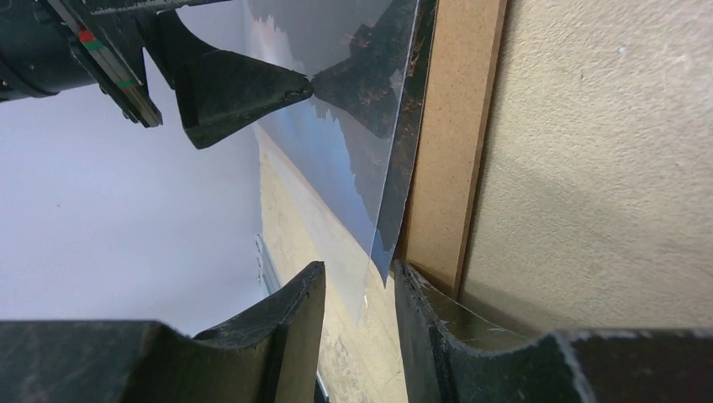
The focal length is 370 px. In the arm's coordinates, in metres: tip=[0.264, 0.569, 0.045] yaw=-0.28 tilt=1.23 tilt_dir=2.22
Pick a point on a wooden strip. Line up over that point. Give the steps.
Wooden strip: at (468, 23)
Spot straight below the gripper: (404, 263)
Offset right in the image ≈ 0.039 m
Offset up in the image ≈ 0.086 m
Image right, in the arm's axes = (cos(yaw), sin(yaw)) = (cos(-0.28), sin(-0.28)) = (0.961, -0.276)
Image up, in the arm's axes = (-sin(yaw), cos(yaw)) = (0.276, 0.961)
Move = offset right × image right + offset up × image up = 0.039 × (0.961, -0.276) + 0.086 × (0.276, 0.961) = (0.061, 0.072) m
New position = tip + move = (0.264, 0.569) + (0.061, 0.072) = (0.325, 0.641) m
Length of the move = √(0.061² + 0.072²) = 0.094 m
Lined up to begin with (within 0.02 m)? 0.094 ≥ 0.02, so no
